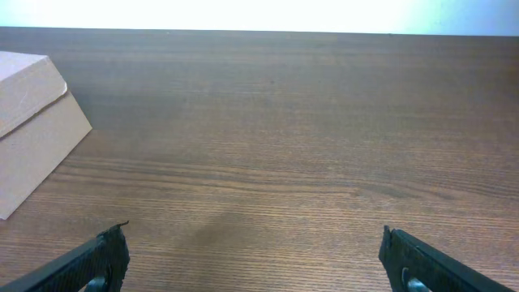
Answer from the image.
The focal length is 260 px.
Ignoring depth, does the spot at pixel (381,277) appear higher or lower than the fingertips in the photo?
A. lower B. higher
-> A.
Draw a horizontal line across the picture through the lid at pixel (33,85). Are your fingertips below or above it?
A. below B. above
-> A.
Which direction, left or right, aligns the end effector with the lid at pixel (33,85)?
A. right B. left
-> B.
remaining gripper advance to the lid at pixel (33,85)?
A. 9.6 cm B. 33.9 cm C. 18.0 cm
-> C.
